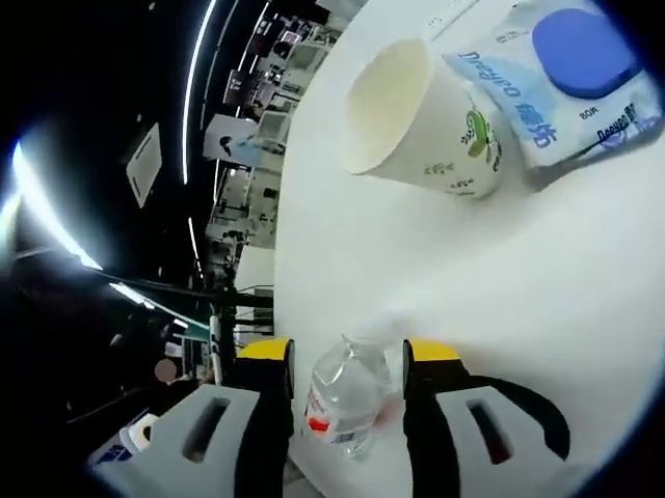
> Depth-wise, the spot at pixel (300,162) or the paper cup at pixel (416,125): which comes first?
It looks like the paper cup at pixel (416,125) is nearer.
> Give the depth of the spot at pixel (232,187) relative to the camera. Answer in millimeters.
The spot at pixel (232,187) sits about 4657 millimeters away.
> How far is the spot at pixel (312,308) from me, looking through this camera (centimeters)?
Its depth is about 30.1 centimeters.
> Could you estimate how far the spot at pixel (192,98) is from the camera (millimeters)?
Depth: 3050 millimeters.
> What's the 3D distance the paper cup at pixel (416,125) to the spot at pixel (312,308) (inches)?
Best guess: 11.2 inches.
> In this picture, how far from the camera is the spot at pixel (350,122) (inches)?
Estimated at 3.9 inches.
